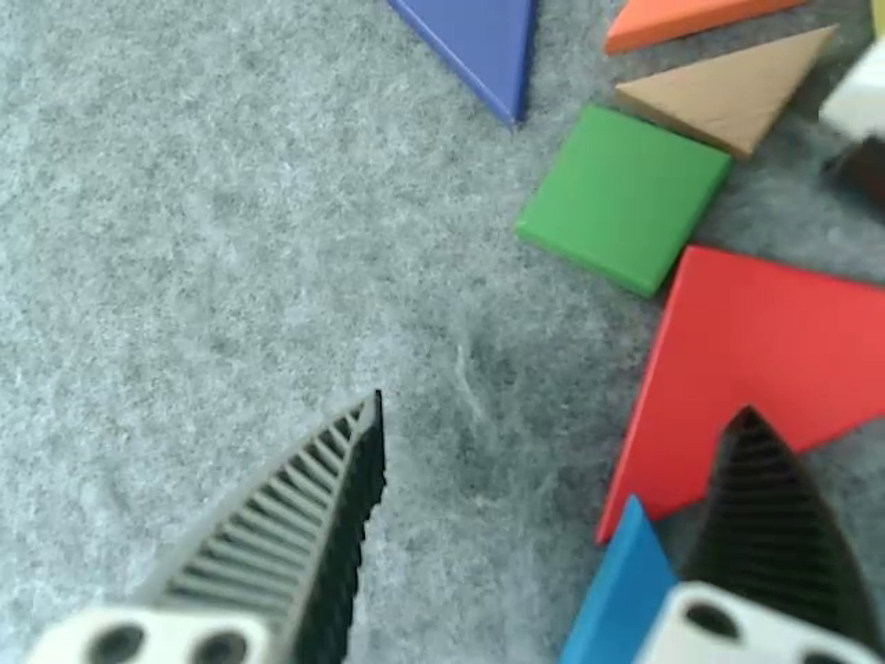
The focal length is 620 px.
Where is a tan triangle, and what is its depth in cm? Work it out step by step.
Pixel: (723, 100)
Edge pixels: (725, 56), (752, 153)
Apparent span = sqrt((752 - 725)^2 + (153 - 56)^2) = 101 px
Physical span ≈ 2.4 cm
Depth = focal length * physical span / apparent span = 620 * 2.4 / 101 = 14.7 cm
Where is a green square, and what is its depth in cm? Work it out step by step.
Pixel: (628, 187)
Edge pixels: (587, 266), (657, 127)
Apparent span = sqrt((657 - 587)^2 + (266 - 127)^2) = 156 px
Physical span ≈ 3.5 cm
Depth = focal length * physical span / apparent span = 620 * 3.5 / 156 = 13.9 cm
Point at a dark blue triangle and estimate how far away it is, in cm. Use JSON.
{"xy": [480, 35], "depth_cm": 15.7}
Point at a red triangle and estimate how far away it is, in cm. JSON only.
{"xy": [776, 338], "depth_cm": 12.8}
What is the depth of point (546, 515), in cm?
14.2
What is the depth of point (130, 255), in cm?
18.4
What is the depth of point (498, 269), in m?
0.15
